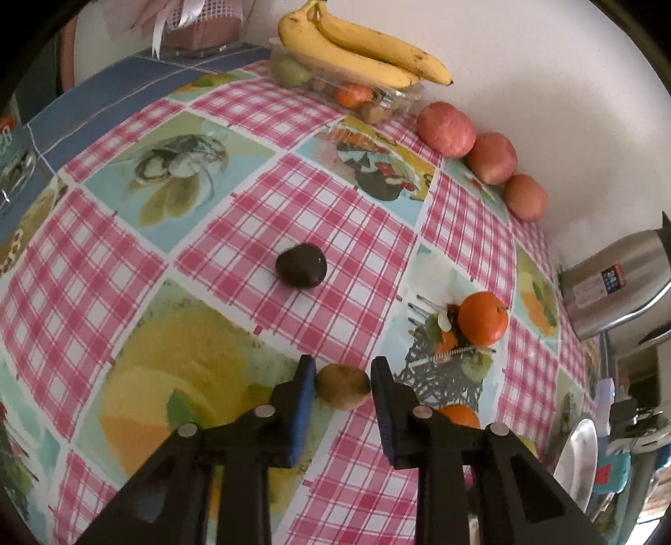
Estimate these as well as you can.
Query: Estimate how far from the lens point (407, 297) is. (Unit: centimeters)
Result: 17.0
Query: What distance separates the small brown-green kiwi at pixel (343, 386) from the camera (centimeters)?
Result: 11.4
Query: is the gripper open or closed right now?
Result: open
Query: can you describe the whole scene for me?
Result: a black two-finger gripper is reaching over a table covered with a pink and white checked cloth that has food pictures printed on it. there's fruit spread around, including bananas on a clear container, a row of reddish round fruits by the wall and some orange ones. a shiny metal kettle sits off to the right.
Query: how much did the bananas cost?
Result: the photo doesn't show a price, so i can't tell what they cost.
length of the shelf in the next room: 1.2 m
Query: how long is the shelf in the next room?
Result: it's 1.2 m long
